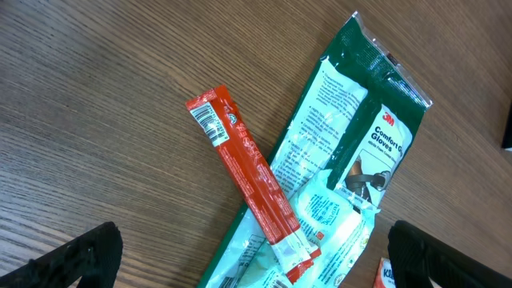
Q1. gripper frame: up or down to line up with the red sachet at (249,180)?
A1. down

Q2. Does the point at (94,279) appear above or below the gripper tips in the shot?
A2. below

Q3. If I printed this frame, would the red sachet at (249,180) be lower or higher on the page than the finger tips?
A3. higher

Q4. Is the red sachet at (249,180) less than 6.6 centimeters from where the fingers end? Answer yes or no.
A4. no

